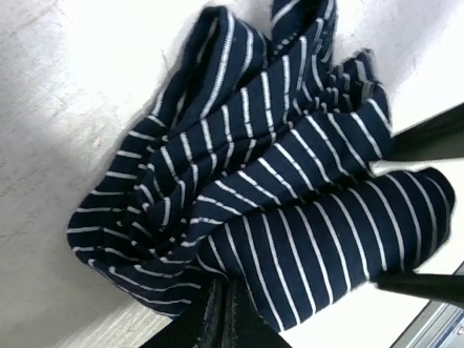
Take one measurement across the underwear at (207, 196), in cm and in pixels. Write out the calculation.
Actual size ≈ 10.9 cm
Opposite edges: (88, 265), (386, 94)
Size in the image = sqrt((386 - 88)^2 + (265 - 94)^2) = 344 px
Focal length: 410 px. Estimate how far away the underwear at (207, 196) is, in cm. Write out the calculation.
Distance from the camera = focal length * actual size / size in the image = 410 * 10.9 / 344 = 13.0 cm
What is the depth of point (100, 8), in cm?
10.1
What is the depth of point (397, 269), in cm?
14.4
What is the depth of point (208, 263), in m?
0.135
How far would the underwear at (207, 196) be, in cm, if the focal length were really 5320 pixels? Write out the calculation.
Distance from the camera = focal length * actual size / size in the image = 5320 * 10.9 / 344 = 168.6 cm
